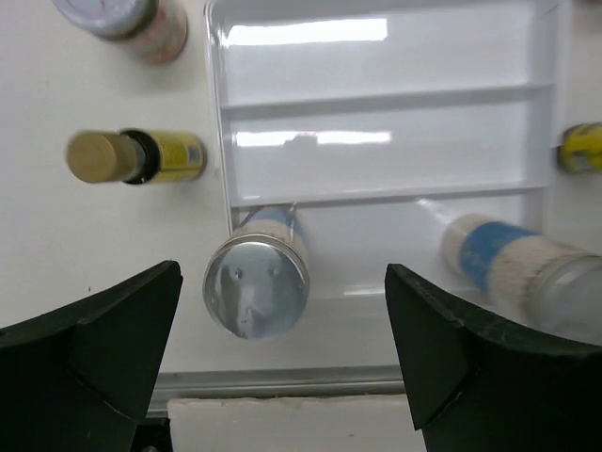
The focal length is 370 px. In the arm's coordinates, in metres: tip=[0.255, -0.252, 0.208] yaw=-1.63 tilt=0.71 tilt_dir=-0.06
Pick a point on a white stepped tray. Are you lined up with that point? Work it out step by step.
White stepped tray: at (358, 108)
Going straight down, the gripper lands at: (284, 239)
Gap right in the image ≈ 0.061 m
Gap up in the image ≈ 0.092 m
Image right, in the arm's axes = (cos(yaw), sin(yaw)) = (cos(-1.63), sin(-1.63)) = (-0.059, -0.998)
Image up, in the arm's axes = (-sin(yaw), cos(yaw)) = (0.998, -0.059)
Move = gap right × image right + gap up × image up = 0.061 × (-0.059, -0.998) + 0.092 × (0.998, -0.059) = (0.088, -0.066) m
New position = tip + move = (0.255, -0.252) + (0.088, -0.066) = (0.343, -0.318) m
Distance to move = √(0.088² + (-0.066)²) = 0.110 m
Lined up (within 0.02 m)? 0.110 ≥ 0.02, so no
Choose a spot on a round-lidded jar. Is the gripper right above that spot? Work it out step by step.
Round-lidded jar: at (256, 287)
Going straight down, the gripper lands at: (284, 239)
Gap right in the image ≈ -0.016 m
Gap up in the image ≈ -0.023 m
Image right, in the arm's axes = (cos(yaw), sin(yaw)) = (cos(-1.63), sin(-1.63)) = (-0.059, -0.998)
Image up, in the arm's axes = (-sin(yaw), cos(yaw)) = (0.998, -0.059)
Move = gap right × image right + gap up × image up = -0.016 × (-0.059, -0.998) + (-0.023) × (0.998, -0.059) = (-0.022, 0.017) m
New position = tip + move = (0.255, -0.252) + (-0.022, 0.017) = (0.233, -0.235) m
Distance to move = √((-0.022)² + 0.017²) = 0.028 m
Lined up (within 0.02 m)? 0.028 ≥ 0.02, so no
